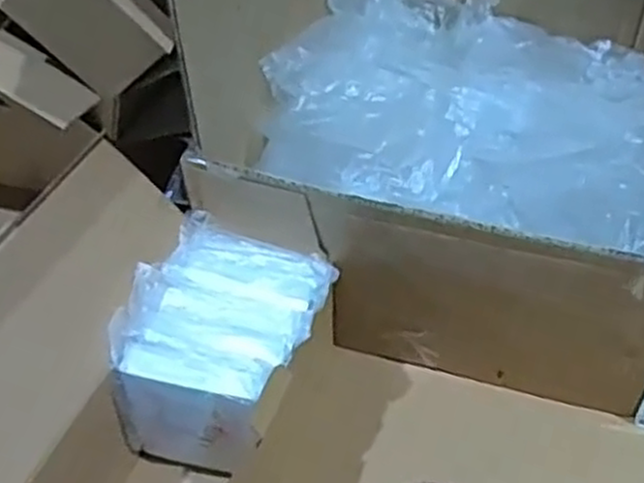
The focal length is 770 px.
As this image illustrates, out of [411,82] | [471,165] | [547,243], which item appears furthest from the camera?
[411,82]

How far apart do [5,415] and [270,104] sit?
0.845 feet

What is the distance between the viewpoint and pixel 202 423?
0.458m

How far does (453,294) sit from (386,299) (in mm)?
45

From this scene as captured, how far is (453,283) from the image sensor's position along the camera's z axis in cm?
48.1

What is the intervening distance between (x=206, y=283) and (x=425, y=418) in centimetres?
20.0

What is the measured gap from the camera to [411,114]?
529 mm

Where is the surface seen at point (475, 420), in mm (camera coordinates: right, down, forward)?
(113, 130, 567)

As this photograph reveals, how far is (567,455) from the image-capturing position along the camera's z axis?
0.555m

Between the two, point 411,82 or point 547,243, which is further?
point 411,82

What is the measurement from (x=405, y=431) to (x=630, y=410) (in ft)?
0.517

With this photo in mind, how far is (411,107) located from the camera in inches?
20.99

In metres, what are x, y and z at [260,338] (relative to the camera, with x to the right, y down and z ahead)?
(-0.034, 0.054, 0.442)

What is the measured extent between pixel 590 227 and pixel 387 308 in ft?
0.465

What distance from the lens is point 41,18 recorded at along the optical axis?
494mm

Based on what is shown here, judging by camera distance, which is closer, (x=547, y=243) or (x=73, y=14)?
(x=547, y=243)

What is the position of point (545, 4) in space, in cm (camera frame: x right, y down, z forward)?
(18.8, -20.0, 62.4)

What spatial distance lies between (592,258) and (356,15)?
302 millimetres

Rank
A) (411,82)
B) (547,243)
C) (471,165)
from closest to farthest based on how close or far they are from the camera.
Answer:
(547,243) < (471,165) < (411,82)

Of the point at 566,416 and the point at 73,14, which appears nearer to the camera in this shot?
the point at 73,14

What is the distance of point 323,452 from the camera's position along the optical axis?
49.6 cm

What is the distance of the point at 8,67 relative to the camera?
496 millimetres

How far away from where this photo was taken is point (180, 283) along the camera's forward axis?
47.3 cm
